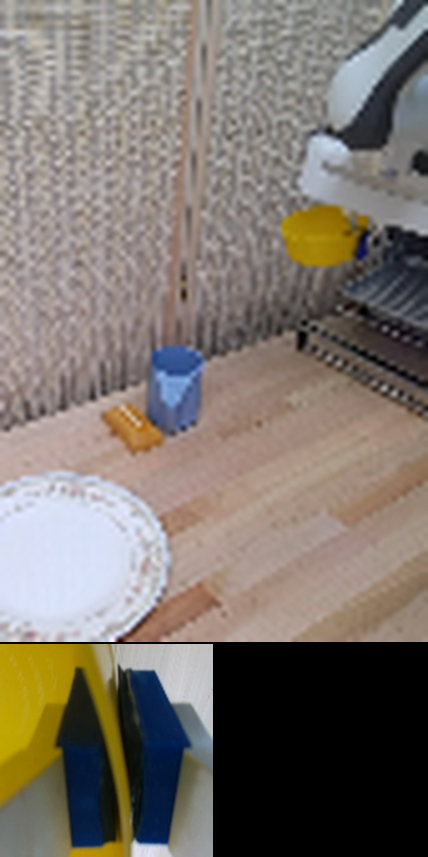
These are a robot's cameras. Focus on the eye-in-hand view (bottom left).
Pixel x=202, y=674 sits 288 millimetres from the camera.
In this image, the depth of pixel x=197, y=654 is roughly 281 millimetres.
Pixel x=205, y=704 sits 302 millimetres from the camera.
